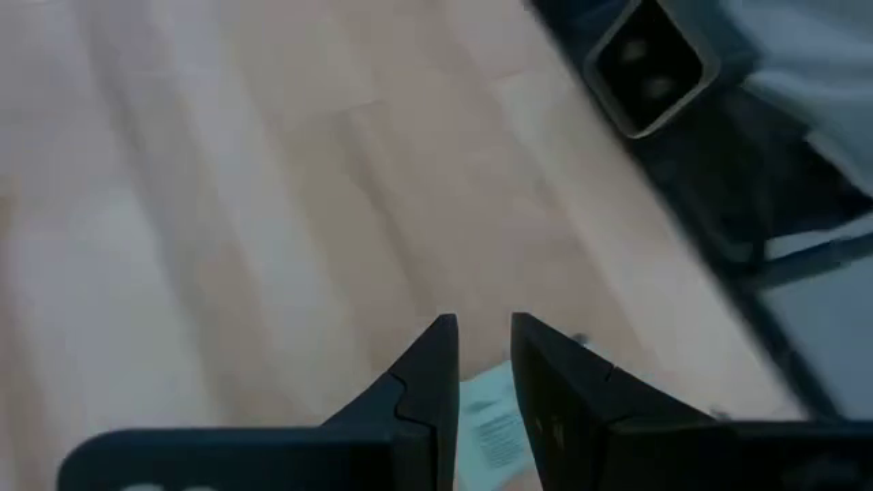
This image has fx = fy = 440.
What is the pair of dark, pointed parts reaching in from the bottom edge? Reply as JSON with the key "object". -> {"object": "gripper fingers"}
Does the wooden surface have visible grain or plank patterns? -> Yes, it does.
Determine if the end effector, advanced 3 centimeters along its pointing direction, would still be short of the packet at <486, 426>. -> no
Looking at the wrist camera feed, what's the up/down separation between the packet at <486, 426> and the gripper's pointing line? Use centimeters. Tell me briefly. -> 4.3 centimeters down in the wrist view.
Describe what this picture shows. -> A blurry view past two dark gripper fingers of a pale wooden surface, with a light bluish-green item between the fingertips and dark equipment at the upper right.
How far must the arm move sideways so the gripper is aligned with the packet at <486, 426>? Use centimeters. Tell me briefly. -> 0.4 centimeters to the right.
